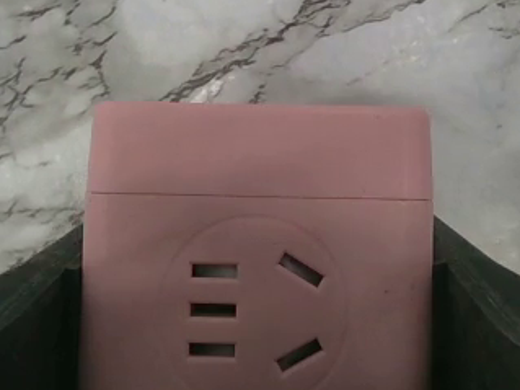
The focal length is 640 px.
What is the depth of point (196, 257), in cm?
10.3
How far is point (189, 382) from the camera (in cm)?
10.1
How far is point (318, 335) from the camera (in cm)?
10.2
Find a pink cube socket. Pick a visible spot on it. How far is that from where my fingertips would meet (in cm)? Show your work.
Where the fingertips would meet: pixel (265, 228), depth ≈ 14.9 cm
Pink cube socket: pixel (260, 288), depth ≈ 10.2 cm
Ahead = object depth - fingertip depth = 10.2 - 14.9 = -4.7 cm
Right of the fingertips ≈ 0.1 cm
Down from the fingertips ≈ 0.3 cm
Distance = sqrt(ahead^2 + right^2 + down^2) = sqrt((-4.7)^2 + 0.1^2 + 0.3^2) = 4.7 cm
